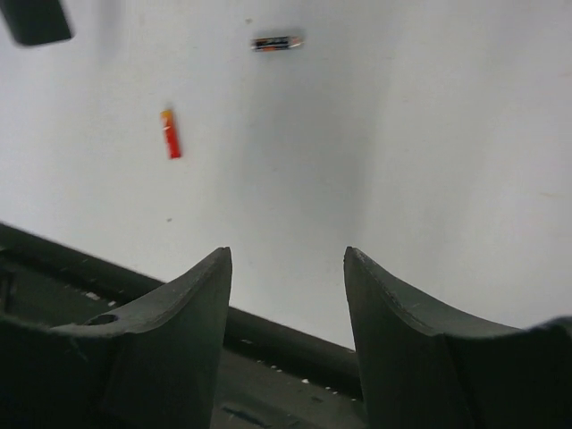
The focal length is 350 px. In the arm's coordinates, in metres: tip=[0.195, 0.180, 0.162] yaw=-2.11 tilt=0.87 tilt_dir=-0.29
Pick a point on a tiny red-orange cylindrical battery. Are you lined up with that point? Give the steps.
Tiny red-orange cylindrical battery: pixel (167, 118)
Where the gripper would land, going straight down: (339, 227)
Error right in the image ≈ -0.151 m
Error up in the image ≈ 0.096 m
Image right, in the arm's axes = (cos(yaw), sin(yaw)) = (cos(-2.11), sin(-2.11)) = (-0.513, -0.858)
Image up, in the arm's axes = (-sin(yaw), cos(yaw)) = (0.858, -0.513)
Move = error right × image right + error up × image up = -0.151 × (-0.513, -0.858) + 0.096 × (0.858, -0.513) = (0.160, 0.080) m
New position = tip + move = (0.195, 0.180) + (0.160, 0.080) = (0.355, 0.260) m
Distance to move = √(0.160² + 0.080²) = 0.179 m
Lined up (within 0.02 m)? 0.179 ≥ 0.02, so no
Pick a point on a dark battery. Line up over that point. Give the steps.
Dark battery: pixel (269, 44)
Where the gripper would land, going straight down: (339, 227)
Error right in the image ≈ -0.052 m
Error up in the image ≈ 0.147 m
Image right, in the arm's axes = (cos(yaw), sin(yaw)) = (cos(-2.11), sin(-2.11)) = (-0.513, -0.858)
Image up, in the arm's axes = (-sin(yaw), cos(yaw)) = (0.858, -0.513)
Move = error right × image right + error up × image up = -0.052 × (-0.513, -0.858) + 0.147 × (0.858, -0.513) = (0.153, -0.031) m
New position = tip + move = (0.195, 0.180) + (0.153, -0.031) = (0.348, 0.149) m
Distance to move = √(0.153² + (-0.031)²) = 0.156 m
Lined up before moving (within 0.02 m)? 0.156 ≥ 0.02, so no
